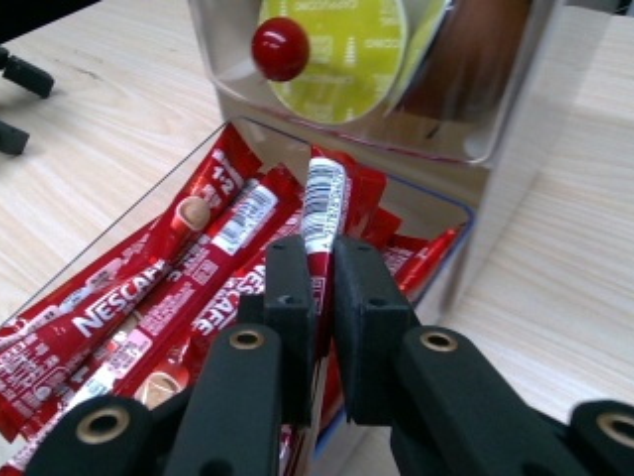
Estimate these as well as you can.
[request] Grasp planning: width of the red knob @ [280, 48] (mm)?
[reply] 17 mm
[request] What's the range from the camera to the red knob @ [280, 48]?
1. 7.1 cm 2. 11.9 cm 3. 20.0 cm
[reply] 2. 11.9 cm
